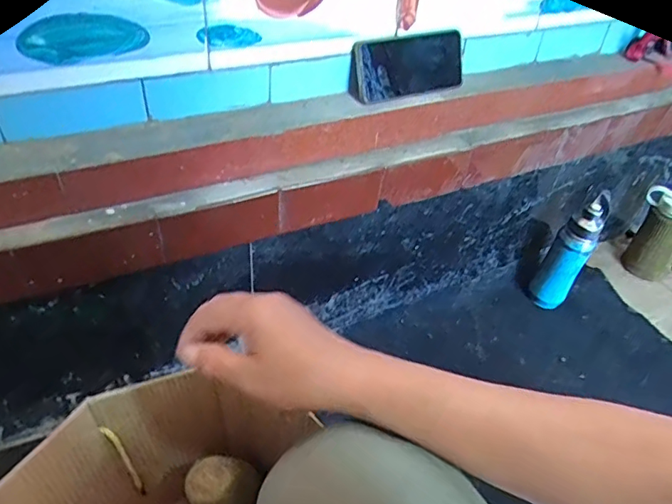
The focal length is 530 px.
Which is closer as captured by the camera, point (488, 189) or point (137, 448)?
point (137, 448)

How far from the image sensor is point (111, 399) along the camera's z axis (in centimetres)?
48.5

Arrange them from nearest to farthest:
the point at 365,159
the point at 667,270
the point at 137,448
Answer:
1. the point at 137,448
2. the point at 365,159
3. the point at 667,270

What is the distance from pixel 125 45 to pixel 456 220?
0.570 m

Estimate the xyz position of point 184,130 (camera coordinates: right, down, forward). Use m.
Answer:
(-0.172, -0.137, 0.604)

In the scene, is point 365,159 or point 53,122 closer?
point 53,122

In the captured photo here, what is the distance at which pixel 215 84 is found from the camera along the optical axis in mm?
605

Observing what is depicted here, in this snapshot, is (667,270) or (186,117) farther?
(667,270)

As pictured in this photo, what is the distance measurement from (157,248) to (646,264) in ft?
3.252

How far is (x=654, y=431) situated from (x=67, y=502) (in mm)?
490

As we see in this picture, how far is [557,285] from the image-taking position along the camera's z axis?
104.7 centimetres

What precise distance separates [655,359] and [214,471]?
0.845 meters

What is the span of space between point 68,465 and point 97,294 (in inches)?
9.86

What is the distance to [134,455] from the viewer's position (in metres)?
0.538

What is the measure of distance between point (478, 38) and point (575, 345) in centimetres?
59.2

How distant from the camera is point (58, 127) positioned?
0.561 meters

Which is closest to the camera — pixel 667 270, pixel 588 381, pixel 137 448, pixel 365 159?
pixel 137 448

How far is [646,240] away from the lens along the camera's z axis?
3.587 ft

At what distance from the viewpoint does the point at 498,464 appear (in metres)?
0.322

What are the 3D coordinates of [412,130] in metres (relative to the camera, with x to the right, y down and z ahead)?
(0.103, -0.163, 0.719)

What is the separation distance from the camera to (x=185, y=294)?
737mm

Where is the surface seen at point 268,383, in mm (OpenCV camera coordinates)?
(-42, 81, 329)

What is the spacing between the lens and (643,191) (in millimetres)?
1112
